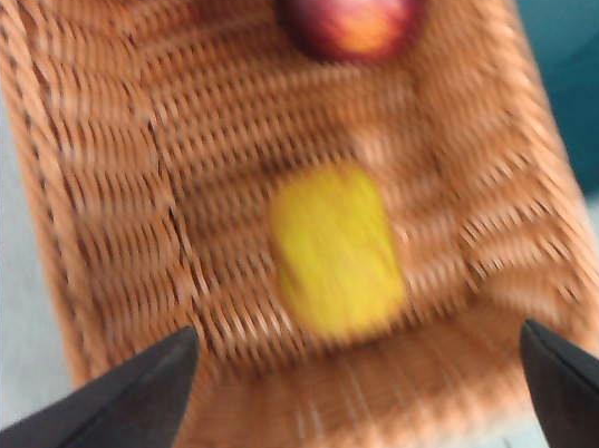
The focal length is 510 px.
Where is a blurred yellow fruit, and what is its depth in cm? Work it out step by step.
Location: (336, 252)
Edges: (276, 268), (393, 240)
Size in pixels = √((393 − 276)² + (268 − 240)²) = 120 px
True size ≈ 4.7 cm
Depth = focal length × true size / size in pixels = 510 × 4.7 / 120 = 20.0 cm
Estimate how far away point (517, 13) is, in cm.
27.4
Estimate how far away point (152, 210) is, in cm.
22.5
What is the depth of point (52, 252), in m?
0.18
